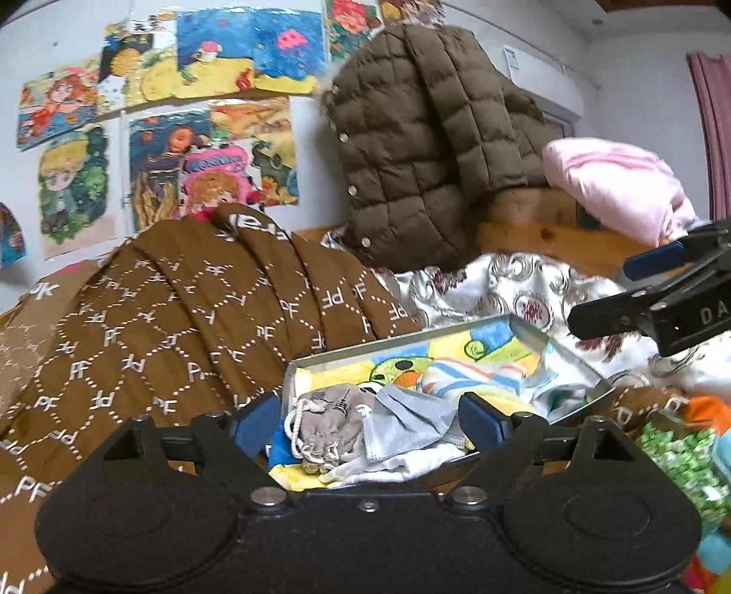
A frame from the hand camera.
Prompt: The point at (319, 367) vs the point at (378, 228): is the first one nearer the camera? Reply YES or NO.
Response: YES.

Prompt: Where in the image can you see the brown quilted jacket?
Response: (425, 151)

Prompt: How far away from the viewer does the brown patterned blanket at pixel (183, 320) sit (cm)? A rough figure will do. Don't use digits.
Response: Forty-four centimetres.

